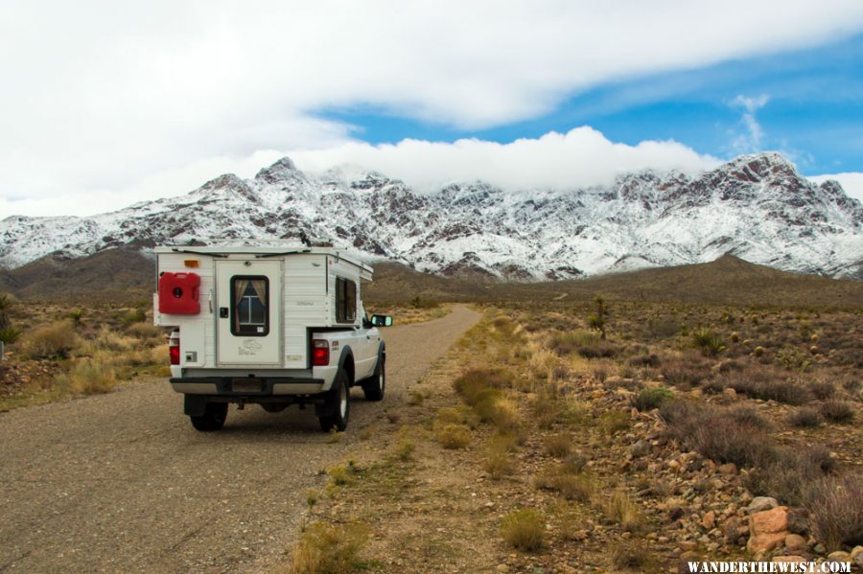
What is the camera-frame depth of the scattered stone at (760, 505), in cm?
548.4
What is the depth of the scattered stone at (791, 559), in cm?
451.2
